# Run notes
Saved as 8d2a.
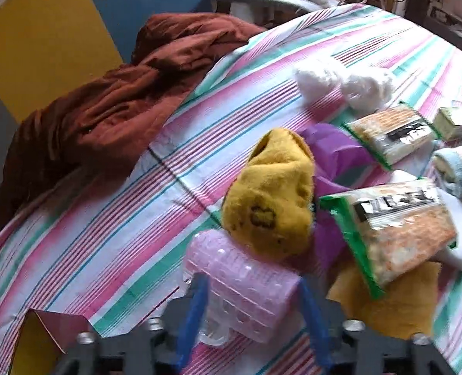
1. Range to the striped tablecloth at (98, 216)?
Depth: 19.2cm.
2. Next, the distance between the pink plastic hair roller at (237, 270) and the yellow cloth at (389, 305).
It's about 8.7cm.
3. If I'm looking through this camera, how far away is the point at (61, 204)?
Around 20.9cm.
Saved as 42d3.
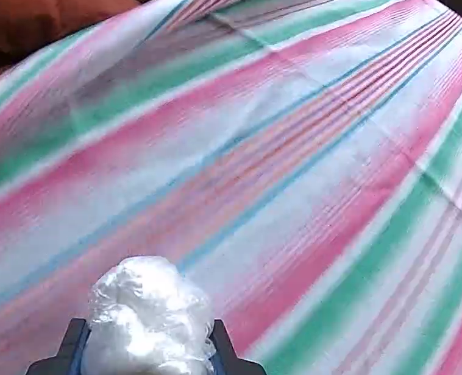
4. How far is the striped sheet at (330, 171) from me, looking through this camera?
Maybe 18.2cm.
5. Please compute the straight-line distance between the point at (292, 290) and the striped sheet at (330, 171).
I'd say 6.7cm.
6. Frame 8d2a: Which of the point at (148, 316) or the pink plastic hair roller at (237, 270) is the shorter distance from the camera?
That would be the pink plastic hair roller at (237, 270).
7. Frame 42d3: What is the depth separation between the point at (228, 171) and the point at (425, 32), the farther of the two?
16.3cm behind.
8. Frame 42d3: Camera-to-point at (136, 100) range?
The camera is 18.2cm from the point at (136, 100).
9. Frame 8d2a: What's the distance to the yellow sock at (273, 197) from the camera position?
12.0cm or so.
